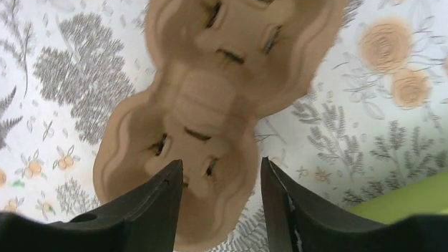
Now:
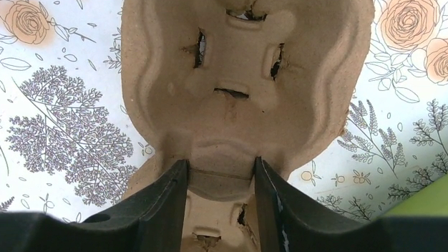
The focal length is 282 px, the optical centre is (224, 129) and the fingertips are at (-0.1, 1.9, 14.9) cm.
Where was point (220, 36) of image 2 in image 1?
[233, 7]
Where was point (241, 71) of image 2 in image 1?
[242, 40]
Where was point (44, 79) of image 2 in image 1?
[81, 21]
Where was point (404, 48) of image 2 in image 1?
[377, 70]
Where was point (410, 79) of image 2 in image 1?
[378, 98]
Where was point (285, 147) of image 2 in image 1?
[261, 98]
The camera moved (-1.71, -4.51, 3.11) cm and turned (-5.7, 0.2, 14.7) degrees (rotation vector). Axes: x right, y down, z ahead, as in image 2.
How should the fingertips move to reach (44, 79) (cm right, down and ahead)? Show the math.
Match in image 1: (81, 21)
Lens distortion: small
Without the rotation = (81, 21) rotated by (5.7, -0.2, -14.7) degrees = (47, 30)
Disparity in y = 30 - 79 = -49 px
Pixels from centre = 30 - 129 = -99 px
Depth = (focal length * move down - pixels from centre * move ahead) / disparity = (282 * (-4.51) - (-99) * 3.11) / (-49) = (-1271.82 - (-307.89)) / (-49) = -963.93 / (-49) = 19.7 cm
Right of the camera ~ -12.8 cm
Down from the camera ~ -3.6 cm
From the fingertips = (right, down, depth) - fingertips = (-12.8, -3.6, 19.7) - (-0.1, 1.9, 14.9) = (-12.7, -5.5, 4.8) cm
Between the fingers? no
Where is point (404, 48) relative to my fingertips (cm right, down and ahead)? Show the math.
Match in image 1: (377, 70)
Lens distortion: small
Without the rotation = (377, 70) rotated by (5.7, -0.2, -14.7) degrees = (357, 2)
Disparity in x = 357 - 404 = -47 px
Pixels from centre = 357 - 224 = 133 px
Depth = (focal length * move right - pixels from centre * move ahead) / disparity = (282 * (-1.71) - 133 * 3.11) / (-47) = (-482.22 - 413.63) / (-47) = -895.85 / (-47) = 19.1 cm
Right of the camera ~ 12.4 cm
Down from the camera ~ -5.6 cm
From the fingertips = (right, down, depth) - fingertips = (12.4, -5.6, 19.1) - (-0.1, 1.9, 14.9) = (12.5, -7.5, 4.2) cm
Between the fingers? no
